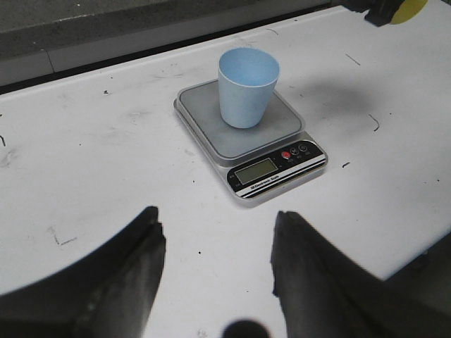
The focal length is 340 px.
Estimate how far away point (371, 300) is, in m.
0.068
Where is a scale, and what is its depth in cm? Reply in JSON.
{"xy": [263, 160], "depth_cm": 44.7}
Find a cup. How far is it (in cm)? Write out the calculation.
Position in the image: (248, 72)
Opposite edges: (249, 48), (249, 127)
Span in the image = 127 - 48 = 79 px
Physical span ≈ 10.0 cm
Depth = focal length · physical span / span in the image = 340 · 10.0 / 79 = 43.0 cm
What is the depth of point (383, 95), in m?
0.589
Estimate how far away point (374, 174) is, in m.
0.477
